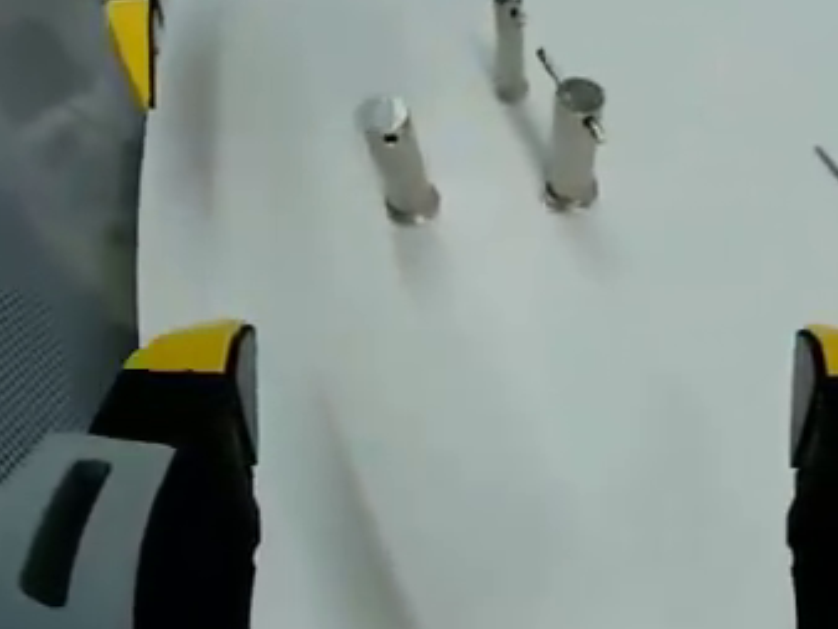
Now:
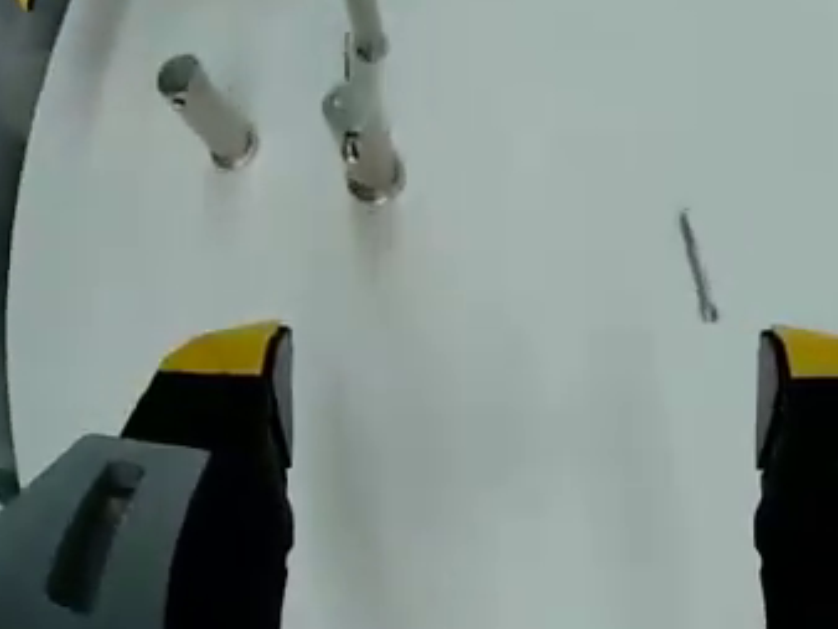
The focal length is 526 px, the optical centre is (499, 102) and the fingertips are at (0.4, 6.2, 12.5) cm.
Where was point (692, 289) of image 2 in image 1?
out of view
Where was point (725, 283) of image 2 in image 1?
out of view
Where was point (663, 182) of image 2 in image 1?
[792, 131]
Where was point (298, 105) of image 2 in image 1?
[461, 152]
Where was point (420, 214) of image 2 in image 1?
[619, 209]
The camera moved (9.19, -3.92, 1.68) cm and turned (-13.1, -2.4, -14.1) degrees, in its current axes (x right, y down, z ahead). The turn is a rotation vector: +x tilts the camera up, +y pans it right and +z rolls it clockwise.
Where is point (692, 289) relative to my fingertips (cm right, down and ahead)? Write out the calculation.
In image 1: out of view, so can't triangulate
Estimated depth ≈ 20.8 cm
Right of the camera ≈ 8.4 cm
Down from the camera ≈ 8.2 cm
From the fingertips = (right, down, depth) − fingertips = (8.4, 8.2, 20.8) − (0.4, 6.2, 12.5) = (8.0, 2.0, 8.3) cm
Would the fingertips close on that exact spot? no
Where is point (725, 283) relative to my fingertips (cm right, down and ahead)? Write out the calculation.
In image 1: out of view, so can't triangulate
Estimated depth ≈ 21.0 cm
Right of the camera ≈ 10.1 cm
Down from the camera ≈ 8.1 cm
From the fingertips = (right, down, depth) − fingertips = (10.1, 8.1, 21.0) − (0.4, 6.2, 12.5) = (9.7, 1.9, 8.5) cm
Would the fingertips close on that exact spot? no
